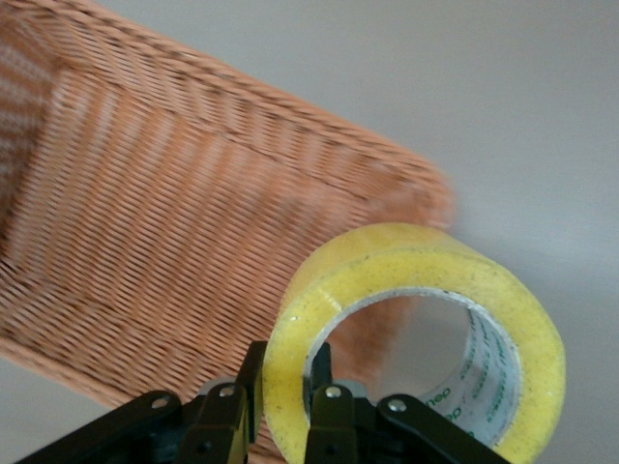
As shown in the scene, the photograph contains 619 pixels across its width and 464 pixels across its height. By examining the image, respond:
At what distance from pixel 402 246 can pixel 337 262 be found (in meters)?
0.023

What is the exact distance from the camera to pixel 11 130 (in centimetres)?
28.6

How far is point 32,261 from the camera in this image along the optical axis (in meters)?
0.313

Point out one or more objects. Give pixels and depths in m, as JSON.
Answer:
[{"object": "roll", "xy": [387, 257], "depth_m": 0.125}, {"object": "basket", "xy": [145, 243], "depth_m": 0.308}]

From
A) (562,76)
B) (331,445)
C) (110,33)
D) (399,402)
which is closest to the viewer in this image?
(331,445)

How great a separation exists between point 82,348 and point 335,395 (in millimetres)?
246

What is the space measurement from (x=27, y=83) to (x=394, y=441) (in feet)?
1.132

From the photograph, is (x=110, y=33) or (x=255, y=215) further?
(x=255, y=215)

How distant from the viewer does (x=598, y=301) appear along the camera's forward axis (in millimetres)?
303

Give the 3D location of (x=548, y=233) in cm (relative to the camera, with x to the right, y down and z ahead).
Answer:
(19.0, -0.2, 29.8)

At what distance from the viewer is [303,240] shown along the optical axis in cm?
30.2

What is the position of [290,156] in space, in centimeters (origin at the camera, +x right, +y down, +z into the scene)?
(-1.7, -6.1, 28.5)

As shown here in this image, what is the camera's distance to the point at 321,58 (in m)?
0.290

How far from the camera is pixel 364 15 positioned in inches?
11.26

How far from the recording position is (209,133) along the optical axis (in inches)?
11.67

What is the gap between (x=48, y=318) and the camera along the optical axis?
29.0 centimetres

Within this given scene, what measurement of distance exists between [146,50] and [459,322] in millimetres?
306

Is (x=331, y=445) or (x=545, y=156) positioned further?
(x=545, y=156)
